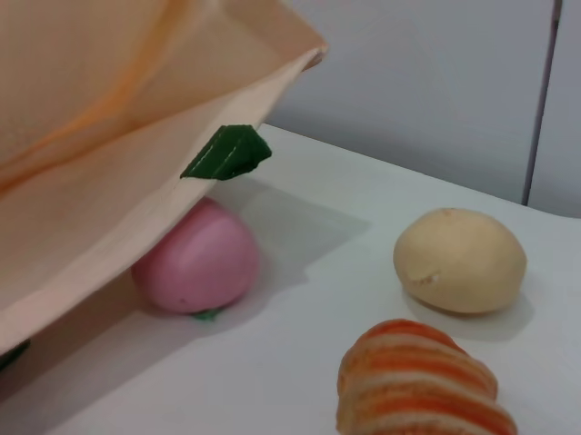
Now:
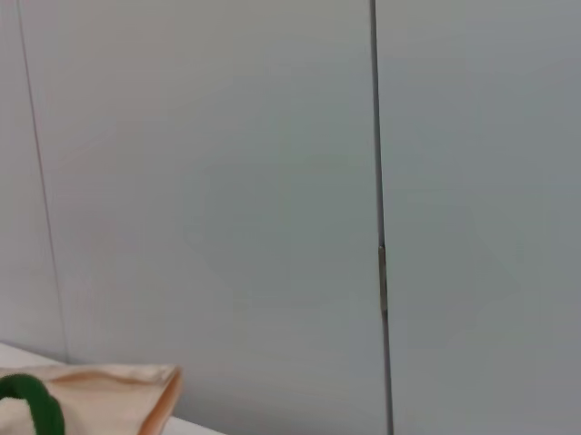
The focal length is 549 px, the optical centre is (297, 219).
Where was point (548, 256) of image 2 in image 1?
out of view
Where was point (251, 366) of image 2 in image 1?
[389, 93]
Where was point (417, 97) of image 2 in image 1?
out of view
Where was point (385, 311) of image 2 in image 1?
[553, 24]
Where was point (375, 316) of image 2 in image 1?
[539, 31]
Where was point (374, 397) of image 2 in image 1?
[519, 122]
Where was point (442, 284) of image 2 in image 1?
out of view
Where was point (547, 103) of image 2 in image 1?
out of view
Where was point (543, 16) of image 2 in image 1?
out of view
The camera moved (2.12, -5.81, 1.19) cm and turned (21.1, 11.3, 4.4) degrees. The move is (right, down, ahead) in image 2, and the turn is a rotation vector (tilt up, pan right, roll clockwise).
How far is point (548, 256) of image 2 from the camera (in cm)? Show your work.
Same point in image 1: out of view, so can't triangulate
Depth by eye ≈ 31.6 cm
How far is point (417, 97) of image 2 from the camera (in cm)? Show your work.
Same point in image 1: out of view, so can't triangulate
Depth by eye ≈ 34.3 cm
